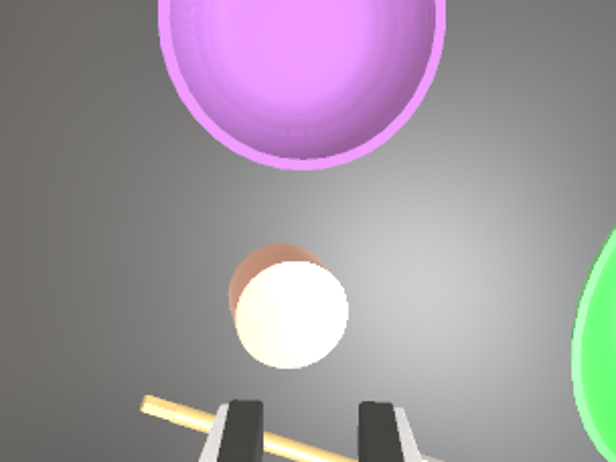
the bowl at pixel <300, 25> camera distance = 19.6 centimetres
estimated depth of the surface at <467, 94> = 21.6 centimetres
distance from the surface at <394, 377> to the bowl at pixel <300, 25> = 12.2 centimetres
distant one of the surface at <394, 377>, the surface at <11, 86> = the surface at <394, 377>
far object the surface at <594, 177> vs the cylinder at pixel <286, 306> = the surface at <594, 177>
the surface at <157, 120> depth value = 19.7 centimetres
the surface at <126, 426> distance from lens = 21.7 centimetres
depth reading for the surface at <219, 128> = 18.1 centimetres
